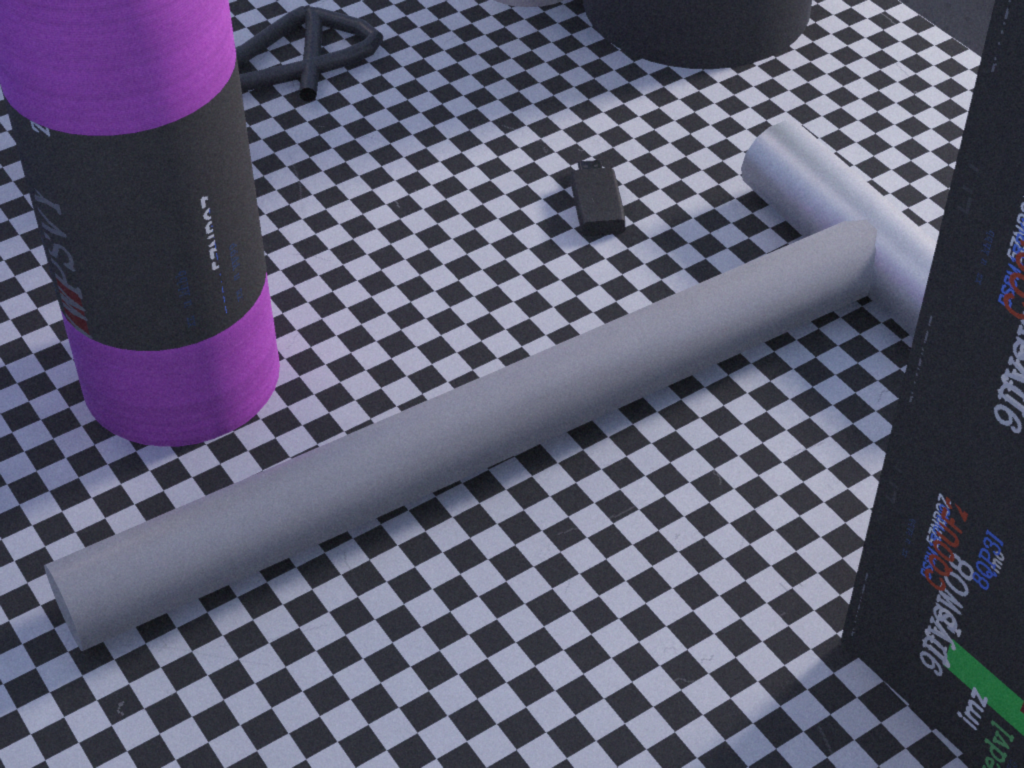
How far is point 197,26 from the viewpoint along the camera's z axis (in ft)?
1.348

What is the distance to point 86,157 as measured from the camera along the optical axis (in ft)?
1.387

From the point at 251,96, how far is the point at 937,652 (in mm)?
330

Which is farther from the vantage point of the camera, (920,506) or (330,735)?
(330,735)

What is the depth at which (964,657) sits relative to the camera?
409 millimetres

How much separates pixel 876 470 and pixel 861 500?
13mm

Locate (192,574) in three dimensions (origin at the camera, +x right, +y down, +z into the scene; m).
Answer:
(-0.084, 0.050, 0.445)

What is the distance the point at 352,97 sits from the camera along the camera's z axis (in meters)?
0.617

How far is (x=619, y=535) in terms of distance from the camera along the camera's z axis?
47.8 centimetres

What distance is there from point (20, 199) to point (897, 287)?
29.2 centimetres

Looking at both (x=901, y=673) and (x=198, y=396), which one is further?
(x=198, y=396)

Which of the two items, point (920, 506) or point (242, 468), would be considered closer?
point (920, 506)

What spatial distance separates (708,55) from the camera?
0.625m

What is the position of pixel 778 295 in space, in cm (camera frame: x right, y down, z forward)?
(8.0, -2.7, 51.3)

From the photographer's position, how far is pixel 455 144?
59.9 centimetres

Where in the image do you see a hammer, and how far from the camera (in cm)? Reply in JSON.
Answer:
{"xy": [518, 398], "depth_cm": 48.1}

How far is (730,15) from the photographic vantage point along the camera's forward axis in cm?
61.3

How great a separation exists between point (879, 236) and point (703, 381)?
7.2 cm
